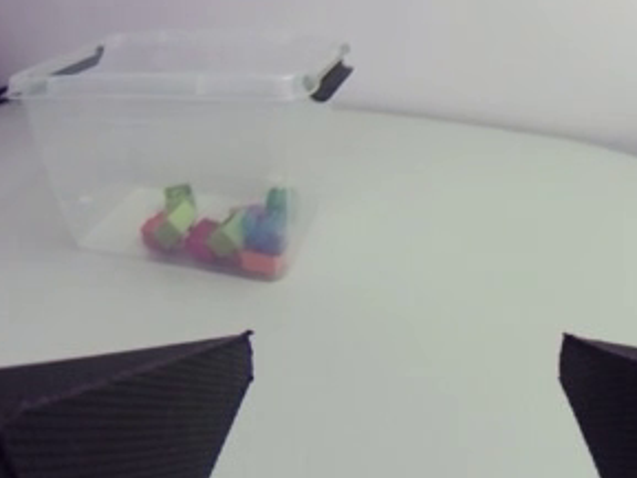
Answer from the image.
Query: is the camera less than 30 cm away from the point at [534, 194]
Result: No.
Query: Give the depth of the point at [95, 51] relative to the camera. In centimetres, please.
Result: 48.5 cm.
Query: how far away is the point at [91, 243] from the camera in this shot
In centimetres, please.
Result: 46.3 cm.
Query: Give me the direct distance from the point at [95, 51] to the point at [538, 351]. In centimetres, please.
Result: 52.2 cm.
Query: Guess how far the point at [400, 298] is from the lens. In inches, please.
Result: 15.9 in.
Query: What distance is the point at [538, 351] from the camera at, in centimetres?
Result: 34.3 cm.
